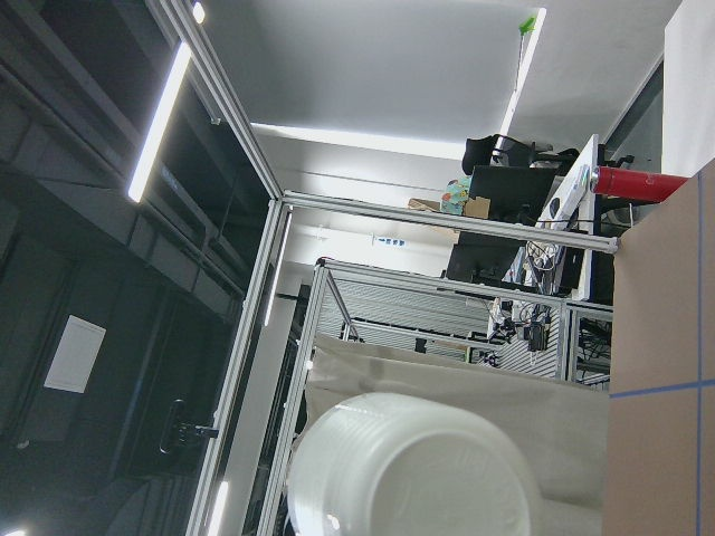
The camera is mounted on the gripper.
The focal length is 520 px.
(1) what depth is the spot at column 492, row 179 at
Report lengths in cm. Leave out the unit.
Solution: 211.0
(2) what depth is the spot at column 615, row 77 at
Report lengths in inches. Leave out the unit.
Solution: 133.1
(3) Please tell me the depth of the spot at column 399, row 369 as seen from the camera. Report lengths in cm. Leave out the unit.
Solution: 185.4
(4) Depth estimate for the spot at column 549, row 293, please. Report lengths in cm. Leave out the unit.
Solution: 212.7
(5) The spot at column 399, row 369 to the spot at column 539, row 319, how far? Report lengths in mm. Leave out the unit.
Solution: 674
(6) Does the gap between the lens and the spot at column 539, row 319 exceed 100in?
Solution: no
